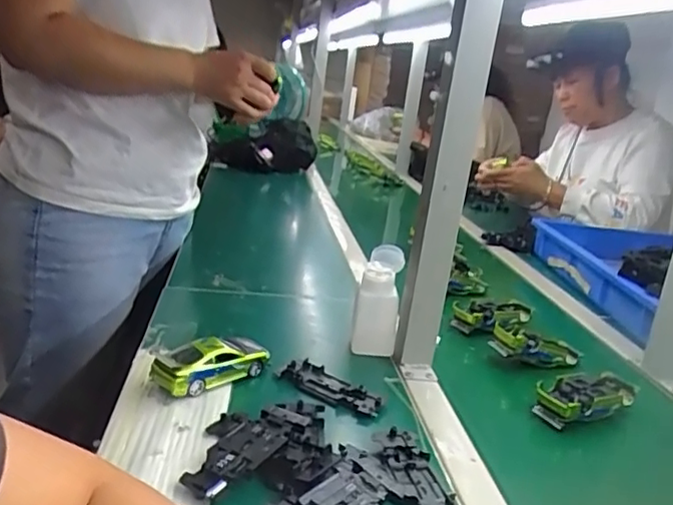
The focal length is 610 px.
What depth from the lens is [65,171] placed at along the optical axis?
2.847 feet

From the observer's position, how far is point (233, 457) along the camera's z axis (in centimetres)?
49.8

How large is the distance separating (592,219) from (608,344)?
20.21 inches

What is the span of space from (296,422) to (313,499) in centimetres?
10.6

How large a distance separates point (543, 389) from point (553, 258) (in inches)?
21.93

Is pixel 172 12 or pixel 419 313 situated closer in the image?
pixel 419 313

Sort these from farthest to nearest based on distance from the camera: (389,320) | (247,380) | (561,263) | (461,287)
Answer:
(561,263) → (461,287) → (389,320) → (247,380)

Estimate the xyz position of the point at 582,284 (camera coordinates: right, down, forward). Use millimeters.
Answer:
(434, 56, 1075)

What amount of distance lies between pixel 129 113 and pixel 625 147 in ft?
3.750

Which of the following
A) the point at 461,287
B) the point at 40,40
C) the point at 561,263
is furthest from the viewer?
the point at 561,263

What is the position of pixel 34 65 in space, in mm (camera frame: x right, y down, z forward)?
(-413, -255, 833)

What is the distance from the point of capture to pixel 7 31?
0.808 m

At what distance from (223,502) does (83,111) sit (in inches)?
25.67

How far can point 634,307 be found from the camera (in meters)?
0.899

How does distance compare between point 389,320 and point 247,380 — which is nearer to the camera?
point 247,380

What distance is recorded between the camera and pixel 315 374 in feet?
2.217

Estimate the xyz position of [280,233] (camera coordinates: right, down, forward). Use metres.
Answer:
(-0.175, -0.058, 1.923)

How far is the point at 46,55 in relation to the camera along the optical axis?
0.827 metres

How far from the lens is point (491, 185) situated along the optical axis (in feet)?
5.003

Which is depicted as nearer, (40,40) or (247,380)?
(247,380)

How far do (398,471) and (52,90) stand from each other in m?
0.741

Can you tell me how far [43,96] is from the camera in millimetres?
902

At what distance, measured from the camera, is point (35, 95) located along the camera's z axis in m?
0.900
